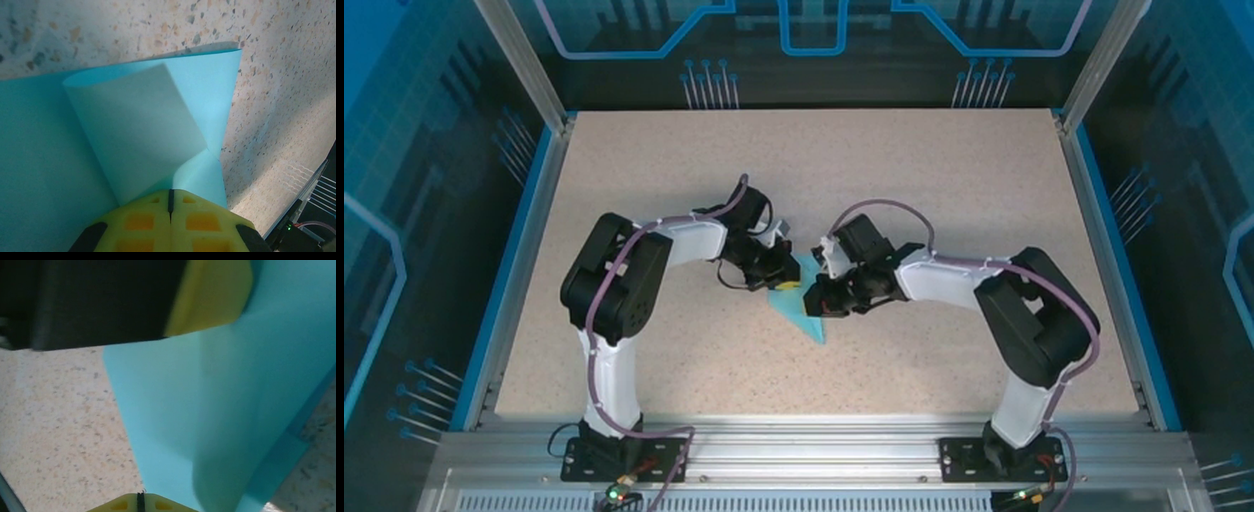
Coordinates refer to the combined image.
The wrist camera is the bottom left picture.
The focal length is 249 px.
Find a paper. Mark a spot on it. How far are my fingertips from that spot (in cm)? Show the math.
Where the fingertips would meet: at (142, 506), depth: about 9.3 cm
Paper: at (188, 418), depth: about 11.4 cm
Ahead = object depth - fingertip depth = 11.4 - 9.3 = 2.1 cm
Right of the fingertips: about 2.2 cm
Down from the fingertips: about -3.3 cm
Distance = sqrt(ahead^2 + right^2 + down^2) = sqrt(2.1^2 + 2.2^2 + (-3.3)^2) = 4.5 cm
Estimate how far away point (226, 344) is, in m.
0.096
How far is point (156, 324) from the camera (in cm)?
6.4
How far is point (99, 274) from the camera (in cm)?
5.6
